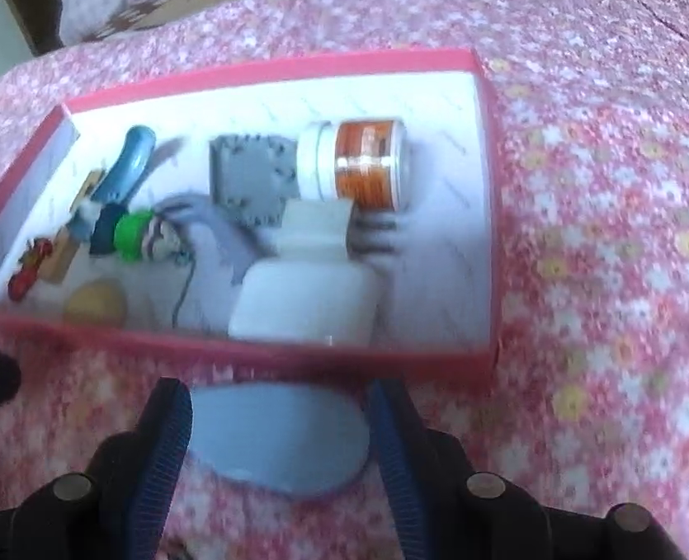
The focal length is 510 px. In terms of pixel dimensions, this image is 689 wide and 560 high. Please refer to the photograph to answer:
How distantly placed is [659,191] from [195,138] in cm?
25.9

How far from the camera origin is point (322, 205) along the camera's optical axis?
0.203 meters

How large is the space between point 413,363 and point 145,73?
384mm

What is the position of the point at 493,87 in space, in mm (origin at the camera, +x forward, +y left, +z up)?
(275, -90, 111)

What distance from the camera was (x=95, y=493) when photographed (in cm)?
7.2

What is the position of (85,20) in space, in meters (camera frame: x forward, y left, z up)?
(0.732, 0.449, 0.464)

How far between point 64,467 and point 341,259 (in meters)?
0.147

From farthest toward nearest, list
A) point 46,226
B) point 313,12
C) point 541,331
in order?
1. point 313,12
2. point 46,226
3. point 541,331

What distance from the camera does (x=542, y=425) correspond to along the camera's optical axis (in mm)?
165

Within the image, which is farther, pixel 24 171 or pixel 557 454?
pixel 24 171

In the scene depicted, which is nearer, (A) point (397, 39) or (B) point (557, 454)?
(B) point (557, 454)

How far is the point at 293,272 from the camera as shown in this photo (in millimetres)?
196

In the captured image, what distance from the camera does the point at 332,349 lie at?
0.536ft

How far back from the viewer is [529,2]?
383 mm

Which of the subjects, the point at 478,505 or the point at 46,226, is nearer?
the point at 478,505

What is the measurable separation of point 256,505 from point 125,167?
196 mm

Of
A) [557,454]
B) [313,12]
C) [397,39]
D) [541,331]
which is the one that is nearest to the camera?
[557,454]

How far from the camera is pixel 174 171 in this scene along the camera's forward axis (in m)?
0.273

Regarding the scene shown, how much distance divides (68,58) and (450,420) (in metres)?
0.541

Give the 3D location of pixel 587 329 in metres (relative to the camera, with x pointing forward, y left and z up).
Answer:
(0.180, -0.094, -0.019)

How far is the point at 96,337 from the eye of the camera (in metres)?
0.191

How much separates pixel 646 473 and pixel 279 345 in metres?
0.137

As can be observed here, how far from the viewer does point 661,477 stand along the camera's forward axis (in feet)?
0.467
